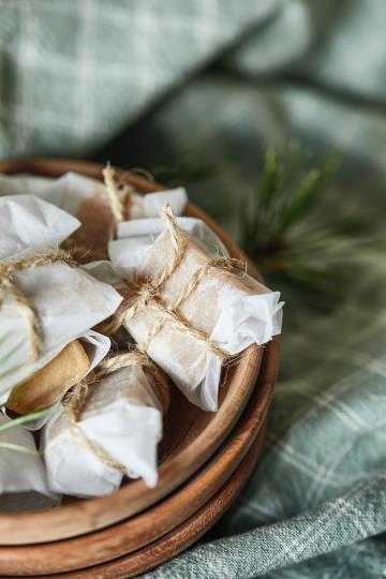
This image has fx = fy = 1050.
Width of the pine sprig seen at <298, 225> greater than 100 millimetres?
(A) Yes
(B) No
(B)
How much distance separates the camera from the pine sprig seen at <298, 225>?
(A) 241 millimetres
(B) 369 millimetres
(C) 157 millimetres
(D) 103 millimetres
(B)
